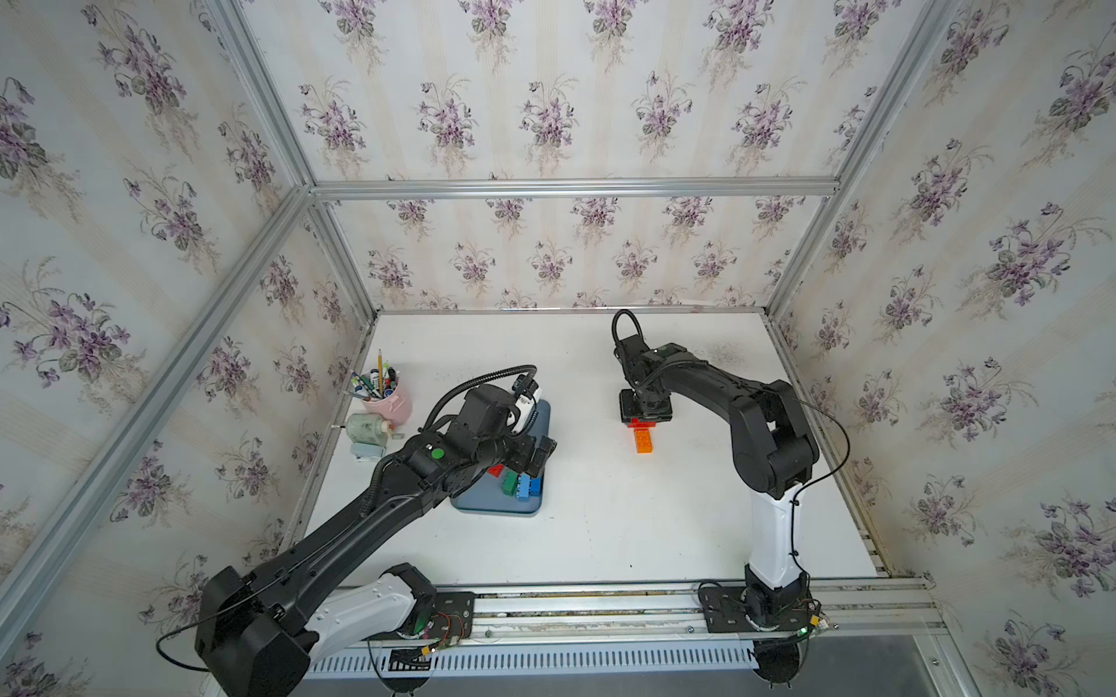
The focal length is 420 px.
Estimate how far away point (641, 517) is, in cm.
86.2
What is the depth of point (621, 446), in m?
0.962
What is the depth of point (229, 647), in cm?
41.3
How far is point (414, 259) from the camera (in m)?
1.143
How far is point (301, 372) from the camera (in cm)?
96.9
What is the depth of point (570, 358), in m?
1.135
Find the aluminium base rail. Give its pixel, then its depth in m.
(622, 630), 0.738 m
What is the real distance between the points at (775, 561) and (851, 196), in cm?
82.8
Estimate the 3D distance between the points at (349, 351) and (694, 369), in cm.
95.1
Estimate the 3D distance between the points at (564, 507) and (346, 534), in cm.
50.4
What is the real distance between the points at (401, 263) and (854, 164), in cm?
110.6
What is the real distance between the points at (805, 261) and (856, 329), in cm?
24.3
